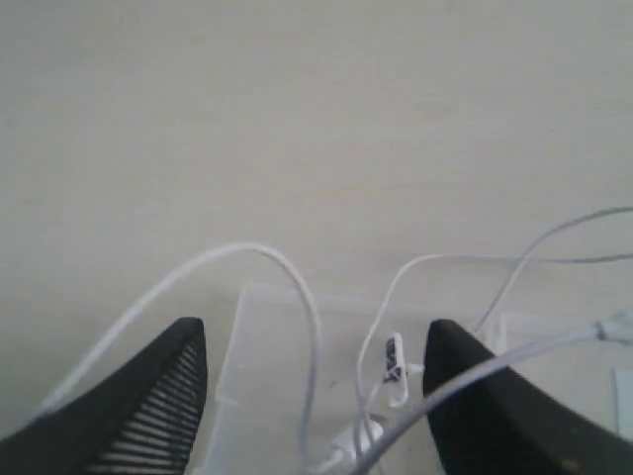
What distance separates the earbud near (394, 368) from the camera?
The earbud near (394, 368) sits about 18.1 centimeters away.

How far does the spot at (294, 318) lie from the point of view of this shot?
About 20.0 centimeters.

Is the spot at (151, 376) further back in the scene than the spot at (612, 133)? (yes/no)
no

